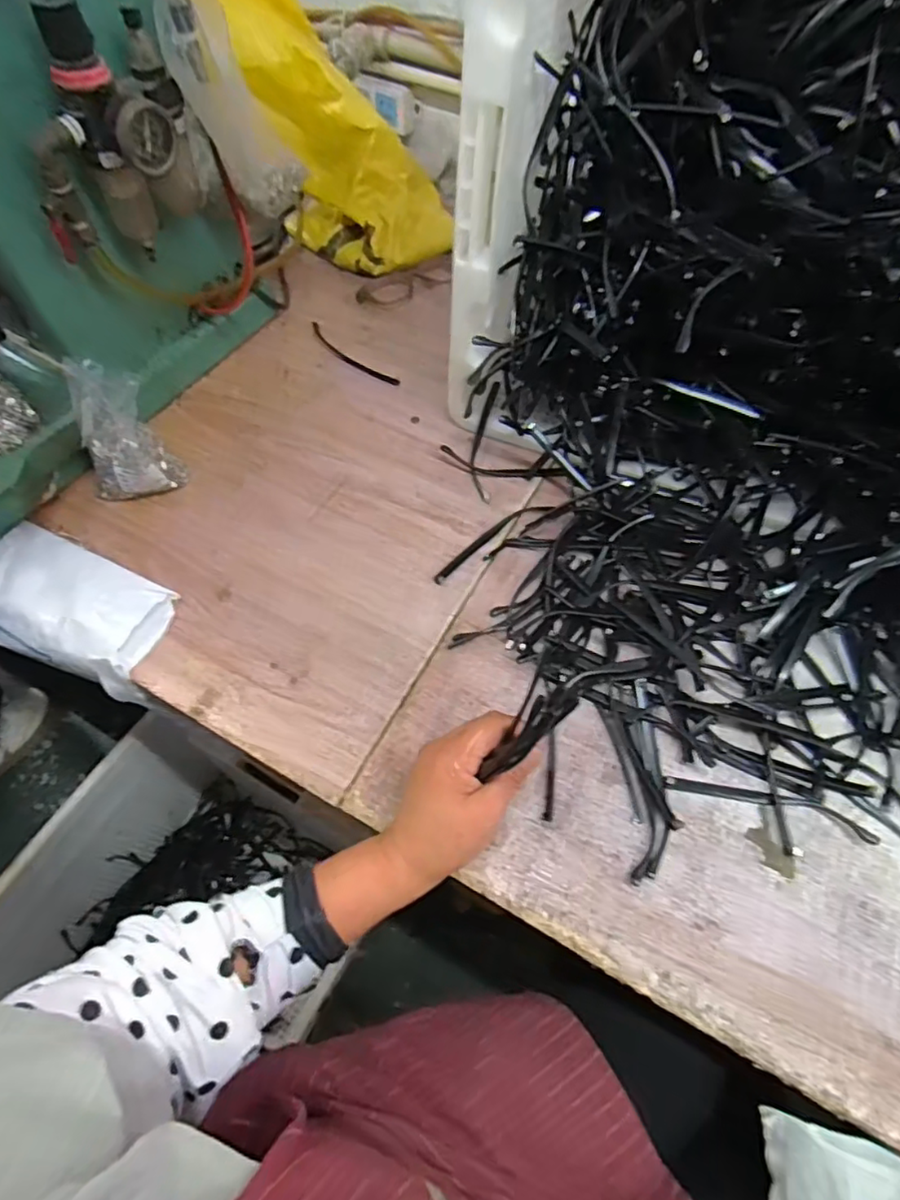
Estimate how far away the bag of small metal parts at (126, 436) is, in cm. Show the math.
Edges: (88, 360), (139, 499)
Real size ~ 12.8 cm
Size in pixels = sqrt((139 - 88)**2 + (499 - 360)**2) = 148 px
Focal length ~ 600 px
Depth = focal length * real size / size in pixels = 600 * 12.8 / 148 = 51.9 cm
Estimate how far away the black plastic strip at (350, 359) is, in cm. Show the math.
Edges: (311, 325), (399, 386)
Real size ~ 11.4 cm
Size in pixels = sqrt((399 - 311)**2 + (386 - 325)**2) = 107 px
Depth = focal length * real size / size in pixels = 600 * 11.4 / 107 = 63.9 cm
